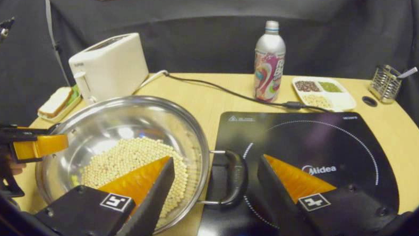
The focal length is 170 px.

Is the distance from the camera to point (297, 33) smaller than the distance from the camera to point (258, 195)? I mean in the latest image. No.
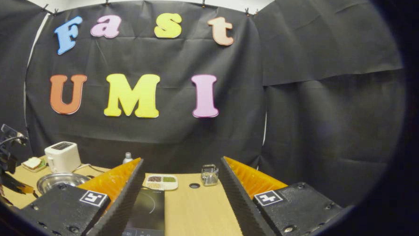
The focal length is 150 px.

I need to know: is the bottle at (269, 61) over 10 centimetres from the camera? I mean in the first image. Yes.
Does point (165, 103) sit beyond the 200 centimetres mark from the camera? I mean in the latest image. No.
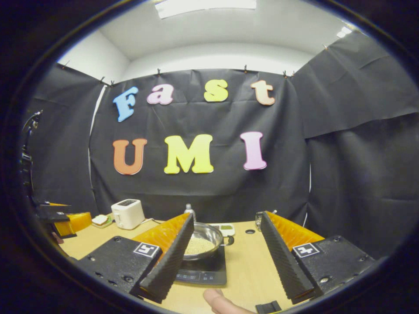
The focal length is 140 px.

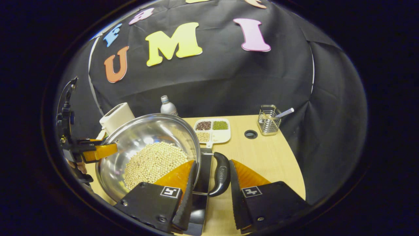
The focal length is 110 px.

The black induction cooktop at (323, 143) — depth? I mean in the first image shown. 20.9 centimetres.
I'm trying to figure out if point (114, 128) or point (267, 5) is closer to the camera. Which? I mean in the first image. Point (114, 128).
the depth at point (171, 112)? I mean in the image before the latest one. 105.6 centimetres.
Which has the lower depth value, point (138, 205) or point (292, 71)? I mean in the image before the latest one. Point (138, 205).
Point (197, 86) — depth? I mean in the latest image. 57.2 centimetres.
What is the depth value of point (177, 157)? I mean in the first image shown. 22.9 centimetres.
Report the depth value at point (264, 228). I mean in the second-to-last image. 11.8 centimetres.
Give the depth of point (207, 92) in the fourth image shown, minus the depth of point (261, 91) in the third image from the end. -43.0 centimetres.
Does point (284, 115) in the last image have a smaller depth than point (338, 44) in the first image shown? Yes.
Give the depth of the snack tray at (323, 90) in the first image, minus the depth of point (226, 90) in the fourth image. -19.5 centimetres.
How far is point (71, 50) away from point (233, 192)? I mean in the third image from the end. 125.7 centimetres.
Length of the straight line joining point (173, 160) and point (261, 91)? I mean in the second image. 79.4 centimetres.
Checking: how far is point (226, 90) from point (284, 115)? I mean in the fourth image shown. 36.5 centimetres.
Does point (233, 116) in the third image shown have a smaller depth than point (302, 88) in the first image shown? No.
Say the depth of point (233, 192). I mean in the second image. 10.7 centimetres.
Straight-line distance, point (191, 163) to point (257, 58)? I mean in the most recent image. 60.1 centimetres.
